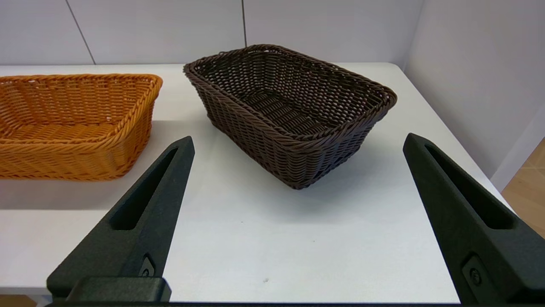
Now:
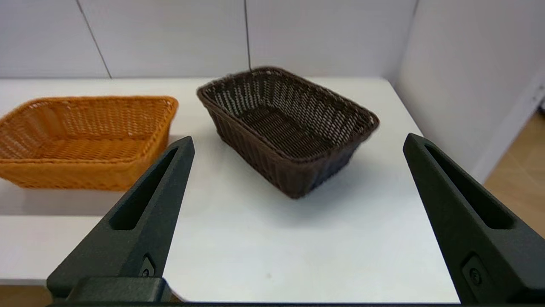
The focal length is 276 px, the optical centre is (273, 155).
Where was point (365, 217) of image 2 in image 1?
[382, 210]
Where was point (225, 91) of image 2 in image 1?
[218, 71]
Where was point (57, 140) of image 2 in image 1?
[25, 125]
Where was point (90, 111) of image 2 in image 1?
[62, 92]
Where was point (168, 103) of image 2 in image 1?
[151, 81]
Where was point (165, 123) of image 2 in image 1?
[145, 100]
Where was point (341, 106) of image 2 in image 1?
[350, 83]
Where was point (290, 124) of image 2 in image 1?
[290, 108]
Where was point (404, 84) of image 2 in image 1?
[415, 68]
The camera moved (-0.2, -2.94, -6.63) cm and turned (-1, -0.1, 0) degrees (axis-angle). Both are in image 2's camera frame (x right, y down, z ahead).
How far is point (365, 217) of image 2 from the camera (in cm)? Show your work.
In image 1: (382, 210)
Lens distortion: small
Corrected for the turn = (382, 210) rotated by (1, 0.1, 0) degrees = (382, 205)
Shift in x = 382 − 365 = 17 px
Pixels from centre = 382 − 273 = 109 px
Depth = (focal length × move right − pixels from centre × move ahead) ÷ shift = (276 × (-0.2) − 109 × (-6.63)) ÷ 17 = (-55.2 − (-722.67)) ÷ 17 = 667.47 ÷ 17 = 39.3 cm
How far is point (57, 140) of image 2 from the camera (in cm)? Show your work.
In image 1: (25, 125)
Lens distortion: small
Corrected for the turn = (25, 125) rotated by (1, 0.1, 0) degrees = (25, 120)
Shift in x = 25 − 57 = -32 px
Pixels from centre = 25 − 273 = -248 px
Depth = (focal length × move right − pixels from centre × move ahead) ÷ shift = (276 × (-0.2) − (-248) × (-6.63)) ÷ (-32) = (-55.2 − 1644.24) ÷ (-32) = -1699.44 ÷ (-32) = 53.1 cm
